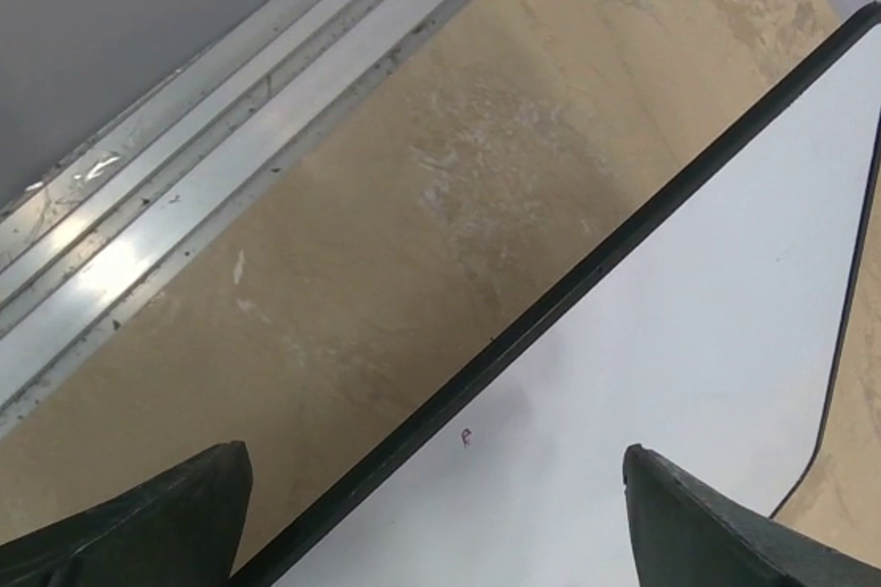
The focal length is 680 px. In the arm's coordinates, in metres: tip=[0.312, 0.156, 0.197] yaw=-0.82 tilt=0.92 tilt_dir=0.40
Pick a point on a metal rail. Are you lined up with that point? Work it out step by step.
Metal rail: at (24, 327)
Going straight down, the gripper lands at: (421, 455)
Gap right in the image ≈ -0.103 m
Gap up in the image ≈ 0.032 m
Image right, in the arm's axes = (cos(yaw), sin(yaw)) = (cos(-0.82), sin(-0.82)) = (0.682, -0.731)
Image up, in the arm's axes = (-sin(yaw), cos(yaw)) = (0.731, 0.682)
Move = gap right × image right + gap up × image up = -0.103 × (0.682, -0.731) + 0.032 × (0.731, 0.682) = (-0.047, 0.097) m
New position = tip + move = (0.312, 0.156) + (-0.047, 0.097) = (0.265, 0.253) m
Length of the move = √((-0.047)² + 0.097²) = 0.108 m
Lined up (within 0.02 m)? 0.108 ≥ 0.02, so no
